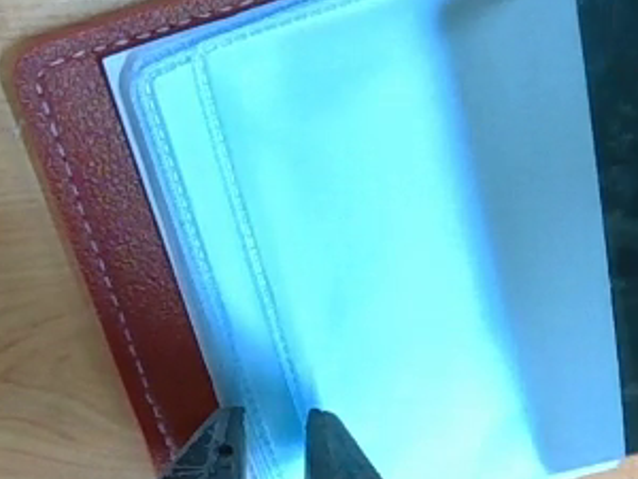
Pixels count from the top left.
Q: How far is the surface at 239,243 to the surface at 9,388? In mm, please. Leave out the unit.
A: 40
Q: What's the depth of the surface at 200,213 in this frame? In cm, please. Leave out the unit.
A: 13.5
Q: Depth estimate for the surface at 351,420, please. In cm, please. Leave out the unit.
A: 15.2
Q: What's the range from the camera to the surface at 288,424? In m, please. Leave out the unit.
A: 0.149
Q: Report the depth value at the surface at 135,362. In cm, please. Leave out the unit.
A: 13.9
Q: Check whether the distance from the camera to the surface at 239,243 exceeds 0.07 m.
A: Yes.
